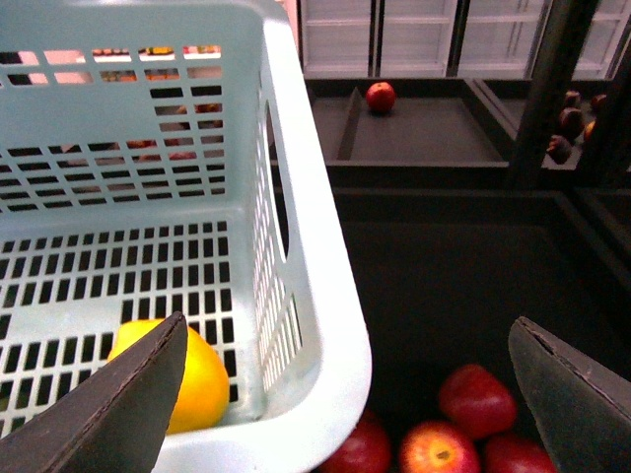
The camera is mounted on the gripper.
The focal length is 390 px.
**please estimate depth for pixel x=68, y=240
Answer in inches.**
It's about 14.3 inches away.

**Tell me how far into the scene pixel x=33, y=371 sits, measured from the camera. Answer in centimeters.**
Roughly 29.5 centimeters from the viewpoint.

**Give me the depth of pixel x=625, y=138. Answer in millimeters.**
About 739 millimeters from the camera.

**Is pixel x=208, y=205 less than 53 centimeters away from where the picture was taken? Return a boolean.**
True

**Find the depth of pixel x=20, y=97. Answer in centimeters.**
About 26.8 centimeters.

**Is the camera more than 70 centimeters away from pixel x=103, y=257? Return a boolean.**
False

